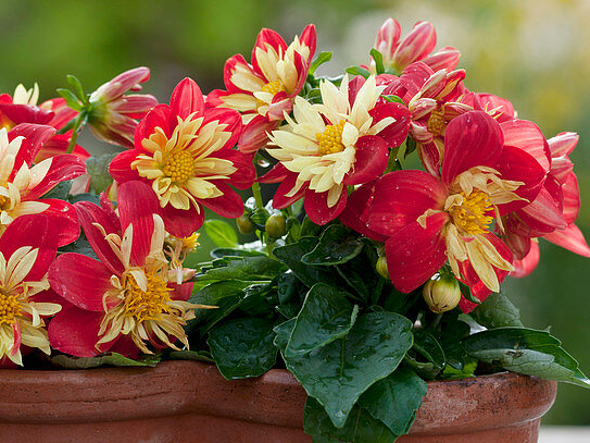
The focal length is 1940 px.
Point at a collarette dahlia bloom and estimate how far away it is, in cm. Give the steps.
Location: (454, 209)
Endpoints: (394, 283), (510, 145)
Size in the image = √((510 − 394)² + (283 − 145)²) = 180 px
Actual size ≈ 7.8 cm
Depth = focal length × actual size ÷ size in the image = 1940 × 7.8 ÷ 180 = 84.1 cm
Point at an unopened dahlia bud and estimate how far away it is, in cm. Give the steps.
Location: (120, 107)
Endpoints: (103, 139), (140, 66)
Size in the image = √((140 − 103)² + (139 − 66)²) = 82 px
Actual size ≈ 3.9 cm
Depth = focal length × actual size ÷ size in the image = 1940 × 3.9 ÷ 82 = 92.3 cm
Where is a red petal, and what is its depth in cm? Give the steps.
Location: (416, 254)
Endpoints: (394, 286), (441, 212)
Size in the image = √((441 − 394)² + (286 − 212)²) = 88 px
Actual size ≈ 3.8 cm
Depth = focal length × actual size ÷ size in the image = 1940 × 3.8 ÷ 88 = 83.8 cm
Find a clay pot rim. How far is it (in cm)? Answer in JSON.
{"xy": [3, 396], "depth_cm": 87.6}
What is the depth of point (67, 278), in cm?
85.6
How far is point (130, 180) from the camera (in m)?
0.888
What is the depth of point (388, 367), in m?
0.840
